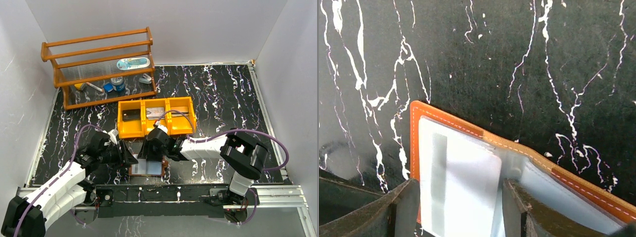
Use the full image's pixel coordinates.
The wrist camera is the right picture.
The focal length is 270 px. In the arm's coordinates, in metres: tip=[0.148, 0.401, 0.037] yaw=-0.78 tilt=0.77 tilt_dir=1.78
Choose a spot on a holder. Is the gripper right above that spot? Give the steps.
Holder: at (414, 143)
Spot straight below the gripper: (472, 175)
Error right in the picture ≈ -0.057 m
Error up in the picture ≈ 0.001 m
Picture right, in the arm's axes = (cos(yaw), sin(yaw)) = (cos(-0.78), sin(-0.78)) = (0.711, -0.703)
Picture up, in the arm's axes = (-sin(yaw), cos(yaw)) = (0.703, 0.711)
Move = error right × picture right + error up × picture up = -0.057 × (0.711, -0.703) + 0.001 × (0.703, 0.711) = (-0.040, 0.041) m
New position = tip + move = (0.148, 0.401) + (-0.040, 0.041) = (0.108, 0.442) m
Distance to move = √((-0.040)² + 0.041²) = 0.057 m
Lined up (within 0.02 m)? 0.057 ≥ 0.02, so no
